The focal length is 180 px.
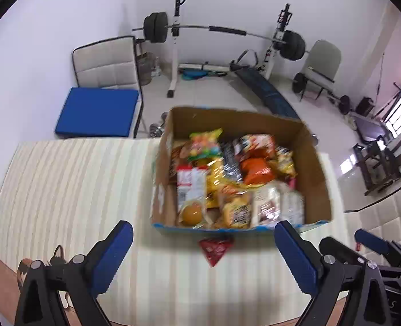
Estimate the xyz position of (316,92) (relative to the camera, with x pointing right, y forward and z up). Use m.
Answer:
(1.630, 1.955, 1.027)

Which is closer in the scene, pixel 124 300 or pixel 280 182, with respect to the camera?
pixel 124 300

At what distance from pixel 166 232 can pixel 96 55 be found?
0.967m

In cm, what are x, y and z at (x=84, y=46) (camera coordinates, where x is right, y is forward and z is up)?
(-63.9, 64.7, 64.9)

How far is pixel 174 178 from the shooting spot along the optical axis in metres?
0.377

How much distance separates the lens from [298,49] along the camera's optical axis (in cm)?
116.0

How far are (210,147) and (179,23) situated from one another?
5.021 ft

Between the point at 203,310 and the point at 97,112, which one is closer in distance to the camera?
the point at 203,310

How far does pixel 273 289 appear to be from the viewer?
276 mm

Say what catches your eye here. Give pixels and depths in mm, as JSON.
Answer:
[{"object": "chair", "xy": [104, 91], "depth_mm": 798}, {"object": "weight bench", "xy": [264, 88], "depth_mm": 1530}, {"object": "table", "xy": [72, 182], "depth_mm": 372}]

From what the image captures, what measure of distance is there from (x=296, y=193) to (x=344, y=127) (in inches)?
87.02

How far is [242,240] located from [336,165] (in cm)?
162.9

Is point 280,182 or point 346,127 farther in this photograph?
point 346,127

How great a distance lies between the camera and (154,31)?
1.132 meters

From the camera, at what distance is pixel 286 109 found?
1.465m

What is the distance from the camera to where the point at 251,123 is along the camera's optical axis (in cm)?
39.3

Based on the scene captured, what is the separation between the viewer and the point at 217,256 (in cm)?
31.1

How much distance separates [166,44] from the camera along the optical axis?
63.12 inches
